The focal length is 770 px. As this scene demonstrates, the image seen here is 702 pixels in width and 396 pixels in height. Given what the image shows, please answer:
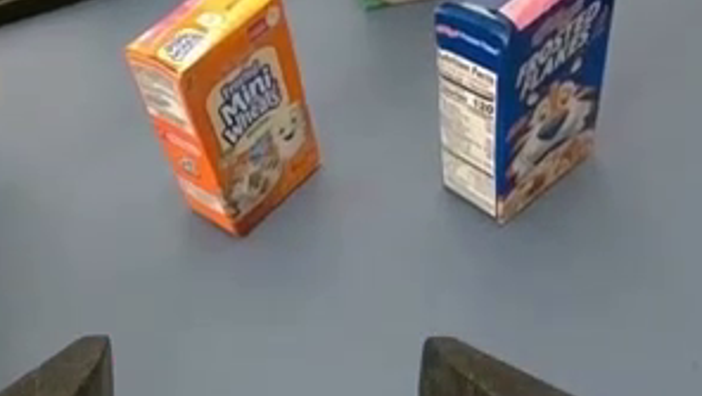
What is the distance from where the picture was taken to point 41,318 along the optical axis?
16.07 inches

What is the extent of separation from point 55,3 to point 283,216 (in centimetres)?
31.6

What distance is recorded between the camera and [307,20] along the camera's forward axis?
55.7 cm

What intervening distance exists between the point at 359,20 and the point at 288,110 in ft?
0.513

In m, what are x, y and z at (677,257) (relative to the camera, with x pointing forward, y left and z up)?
(0.402, -0.152, -0.029)

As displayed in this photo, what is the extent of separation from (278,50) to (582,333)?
0.198 metres

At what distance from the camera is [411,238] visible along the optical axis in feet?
1.387

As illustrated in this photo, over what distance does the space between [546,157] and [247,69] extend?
0.156 meters

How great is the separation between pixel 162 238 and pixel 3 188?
0.427 feet

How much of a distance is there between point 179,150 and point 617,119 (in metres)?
0.244

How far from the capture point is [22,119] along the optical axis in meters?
0.523

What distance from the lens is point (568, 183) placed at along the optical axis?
437 mm

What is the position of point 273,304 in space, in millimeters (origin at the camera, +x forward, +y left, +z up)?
(402, 41, -56)

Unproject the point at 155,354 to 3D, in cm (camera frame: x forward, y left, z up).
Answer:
(38.8, 10.2, -8.2)

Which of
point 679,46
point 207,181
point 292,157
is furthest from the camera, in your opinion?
point 679,46

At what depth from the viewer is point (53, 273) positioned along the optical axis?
0.428 meters

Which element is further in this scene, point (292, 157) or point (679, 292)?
point (292, 157)

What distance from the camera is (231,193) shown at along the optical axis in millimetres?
408

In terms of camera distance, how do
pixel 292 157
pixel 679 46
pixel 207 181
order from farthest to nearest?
pixel 679 46, pixel 292 157, pixel 207 181

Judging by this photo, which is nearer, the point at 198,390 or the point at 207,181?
the point at 198,390

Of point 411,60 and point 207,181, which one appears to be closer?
point 207,181

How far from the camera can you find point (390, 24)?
1.783ft

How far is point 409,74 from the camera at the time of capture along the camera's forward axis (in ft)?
1.668
